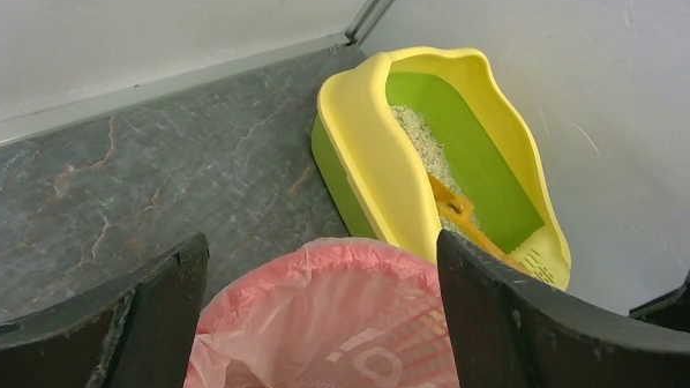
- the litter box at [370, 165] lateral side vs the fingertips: right
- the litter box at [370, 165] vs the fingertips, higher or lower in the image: higher
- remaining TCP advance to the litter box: 243 millimetres
